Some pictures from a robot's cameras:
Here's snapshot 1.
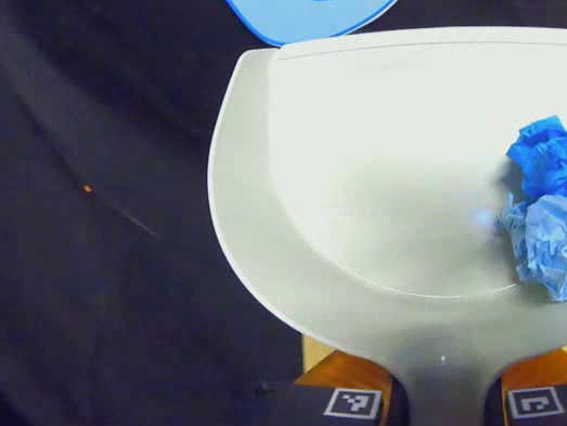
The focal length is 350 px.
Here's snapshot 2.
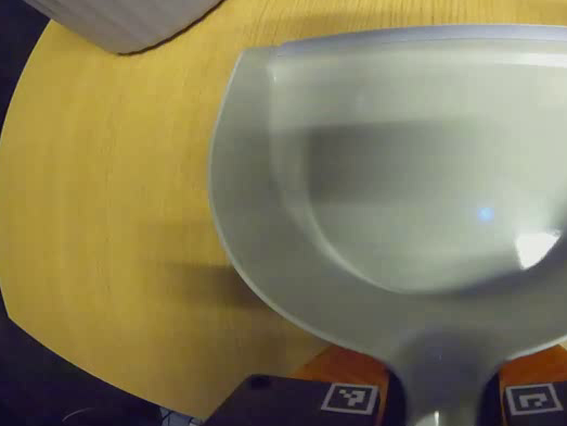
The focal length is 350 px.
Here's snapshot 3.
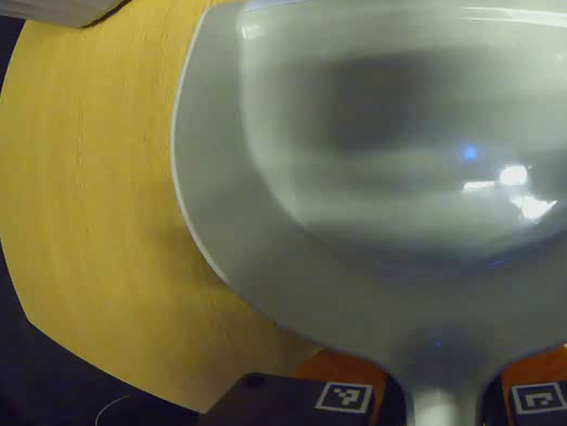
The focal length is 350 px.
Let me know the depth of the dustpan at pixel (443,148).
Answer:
13 cm.
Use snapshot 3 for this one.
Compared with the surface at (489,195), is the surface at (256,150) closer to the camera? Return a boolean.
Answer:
False
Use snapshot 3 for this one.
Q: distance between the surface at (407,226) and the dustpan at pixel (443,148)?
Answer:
4 cm.
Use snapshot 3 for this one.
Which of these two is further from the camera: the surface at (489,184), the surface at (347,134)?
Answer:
The surface at (347,134).
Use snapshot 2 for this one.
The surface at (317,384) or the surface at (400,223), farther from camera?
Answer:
The surface at (400,223).
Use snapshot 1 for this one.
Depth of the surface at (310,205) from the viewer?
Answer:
16 cm.
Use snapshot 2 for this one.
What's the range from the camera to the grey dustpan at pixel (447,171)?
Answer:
13 cm.
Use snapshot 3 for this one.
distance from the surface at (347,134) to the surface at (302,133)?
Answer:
2 cm.
